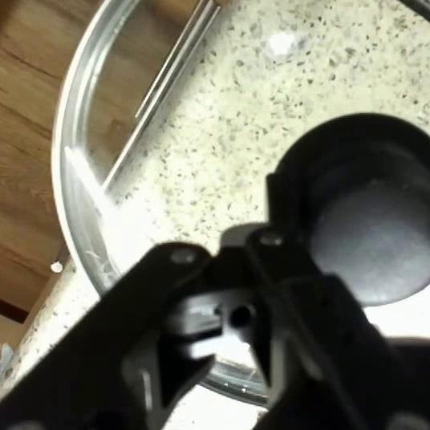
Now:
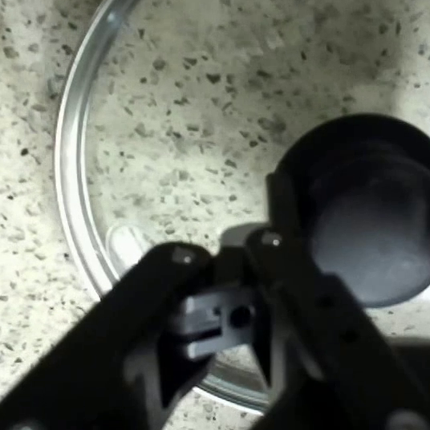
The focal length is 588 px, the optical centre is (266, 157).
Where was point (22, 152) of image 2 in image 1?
hidden
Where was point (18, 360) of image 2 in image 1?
hidden
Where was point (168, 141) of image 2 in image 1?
hidden
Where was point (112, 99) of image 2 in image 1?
hidden
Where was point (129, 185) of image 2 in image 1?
hidden
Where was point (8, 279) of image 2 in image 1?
hidden
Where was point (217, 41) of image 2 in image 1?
hidden
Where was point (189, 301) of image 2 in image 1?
on the gripper
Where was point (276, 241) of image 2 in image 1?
on the gripper
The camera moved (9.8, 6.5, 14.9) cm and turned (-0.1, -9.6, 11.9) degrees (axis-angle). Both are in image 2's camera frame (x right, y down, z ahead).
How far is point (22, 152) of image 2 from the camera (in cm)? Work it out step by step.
In image 1: hidden, so can't triangulate
Depth by eye ≈ 20.6 cm
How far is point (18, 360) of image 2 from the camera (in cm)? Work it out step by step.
In image 1: hidden, so can't triangulate
Depth by eye ≈ 23.0 cm
